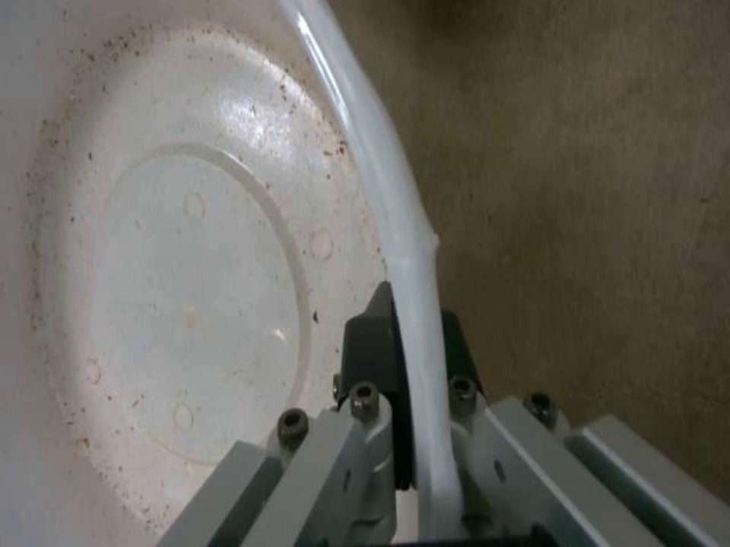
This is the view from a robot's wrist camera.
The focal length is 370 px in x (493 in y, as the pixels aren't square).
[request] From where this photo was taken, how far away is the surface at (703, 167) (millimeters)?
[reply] 561 millimeters
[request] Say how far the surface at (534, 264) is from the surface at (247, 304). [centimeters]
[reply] 61.0 centimeters
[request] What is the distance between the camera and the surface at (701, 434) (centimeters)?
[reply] 62.5 centimeters
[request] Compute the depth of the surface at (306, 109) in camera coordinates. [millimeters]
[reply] 156 millimeters
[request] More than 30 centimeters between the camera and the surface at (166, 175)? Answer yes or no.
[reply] no
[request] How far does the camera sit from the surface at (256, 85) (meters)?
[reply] 0.159 meters
